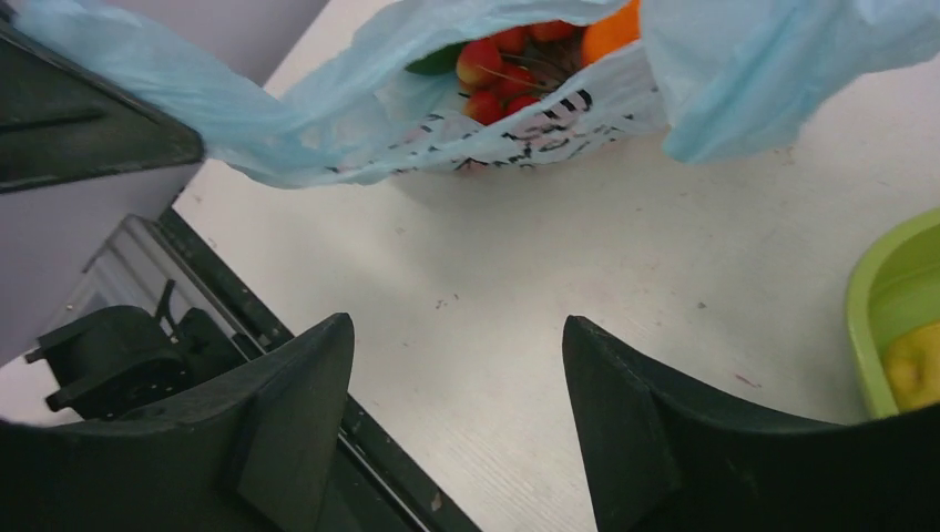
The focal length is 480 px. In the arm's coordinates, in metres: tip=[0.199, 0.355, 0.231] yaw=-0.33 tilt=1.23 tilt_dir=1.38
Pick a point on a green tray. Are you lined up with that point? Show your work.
Green tray: pixel (892, 299)
Spot straight below the gripper: (572, 384)
Gap right in the image: about 0.199 m
Gap up in the image: about 0.043 m
Image right, in the arm's axes = (cos(yaw), sin(yaw)) = (cos(-0.33), sin(-0.33)) = (0.946, -0.324)
Image up, in the arm's axes = (-sin(yaw), cos(yaw)) = (0.324, 0.946)
Move = gap right * image right + gap up * image up = 0.199 * (0.946, -0.324) + 0.043 * (0.324, 0.946) = (0.202, -0.024) m
Goal = tip + move = (0.199, 0.355) + (0.202, -0.024) = (0.401, 0.331) m
Length of the move = sqrt(0.202^2 + (-0.024)^2) = 0.203 m
Lined up (within 0.02 m)? 0.203 >= 0.02, so no
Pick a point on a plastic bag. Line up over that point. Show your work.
Plastic bag: pixel (308, 149)
Spot straight below the gripper: (572, 384)
Gap right in the image: about -0.092 m
Gap up in the image: about 0.101 m
Image right, in the arm's axes = (cos(yaw), sin(yaw)) = (cos(-0.33), sin(-0.33)) = (0.946, -0.324)
Image up, in the arm's axes = (-sin(yaw), cos(yaw)) = (0.324, 0.946)
Move = gap right * image right + gap up * image up = -0.092 * (0.946, -0.324) + 0.101 * (0.324, 0.946) = (-0.054, 0.125) m
Goal = tip + move = (0.199, 0.355) + (-0.054, 0.125) = (0.145, 0.480) m
Length of the move = sqrt((-0.054)^2 + 0.125^2) = 0.136 m
Lined up to begin with (within 0.02 m)? 0.136 >= 0.02, so no
